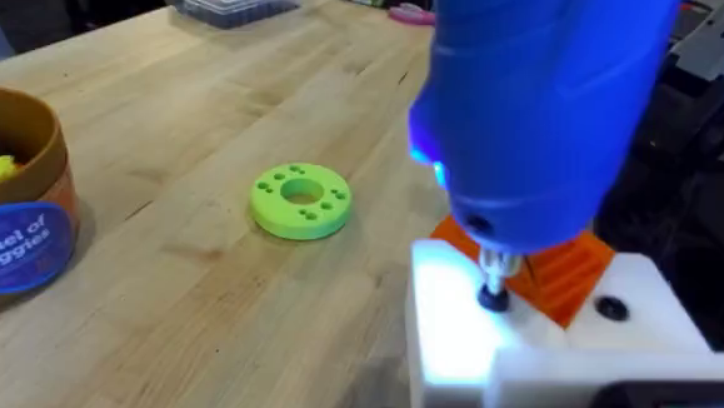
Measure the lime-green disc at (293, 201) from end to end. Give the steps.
Real size ≈ 8.5 cm
Edges: (250, 201), (350, 201)
Size in the image = 350 - 250 = 100 px
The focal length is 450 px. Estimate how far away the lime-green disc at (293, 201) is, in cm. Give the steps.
Depth = focal length * real size / size in the image = 450 * 8.5 / 100 = 38.2 cm
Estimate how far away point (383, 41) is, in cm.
77.9
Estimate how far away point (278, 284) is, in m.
0.34
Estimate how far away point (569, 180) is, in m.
0.09
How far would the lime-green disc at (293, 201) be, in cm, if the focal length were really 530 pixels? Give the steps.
Depth = focal length * real size / size in the image = 530 * 8.5 / 100 = 45.0 cm
